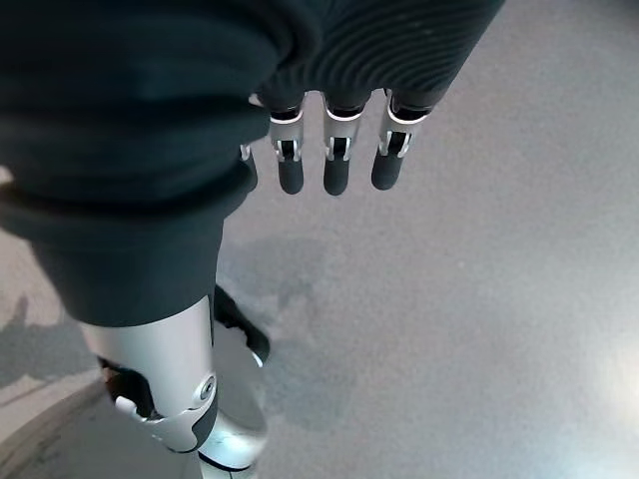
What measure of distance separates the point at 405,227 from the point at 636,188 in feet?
1.450

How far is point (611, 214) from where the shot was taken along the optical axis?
0.560 meters

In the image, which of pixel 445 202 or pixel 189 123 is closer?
pixel 189 123

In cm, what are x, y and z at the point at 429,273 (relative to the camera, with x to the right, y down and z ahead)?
(21.2, 3.4, 53.0)

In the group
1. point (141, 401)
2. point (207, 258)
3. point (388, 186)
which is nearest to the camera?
point (207, 258)

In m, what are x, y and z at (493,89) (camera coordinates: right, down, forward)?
(0.340, -0.295, 0.566)

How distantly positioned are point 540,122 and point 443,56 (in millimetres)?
650

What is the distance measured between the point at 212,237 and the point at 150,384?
5.8 cm

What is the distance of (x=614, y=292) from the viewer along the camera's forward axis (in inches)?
21.57

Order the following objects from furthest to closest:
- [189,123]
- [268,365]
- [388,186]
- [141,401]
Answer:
[268,365] → [388,186] → [141,401] → [189,123]

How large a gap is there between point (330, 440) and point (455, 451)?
20.3 centimetres

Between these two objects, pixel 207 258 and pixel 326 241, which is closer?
pixel 207 258

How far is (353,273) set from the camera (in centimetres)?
52.2

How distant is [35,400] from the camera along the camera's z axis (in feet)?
1.659

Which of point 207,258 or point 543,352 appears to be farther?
point 543,352

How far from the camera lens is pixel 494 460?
50.9cm

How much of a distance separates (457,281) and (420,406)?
21.2 cm

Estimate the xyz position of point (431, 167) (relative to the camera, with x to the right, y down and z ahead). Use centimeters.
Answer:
(22.1, -15.0, 54.6)

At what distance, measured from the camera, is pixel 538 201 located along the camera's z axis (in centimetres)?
55.3

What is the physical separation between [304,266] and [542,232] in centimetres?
42.0

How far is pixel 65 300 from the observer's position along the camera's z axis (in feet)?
0.245

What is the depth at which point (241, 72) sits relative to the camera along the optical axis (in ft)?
0.186

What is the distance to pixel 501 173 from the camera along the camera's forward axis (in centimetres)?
55.3
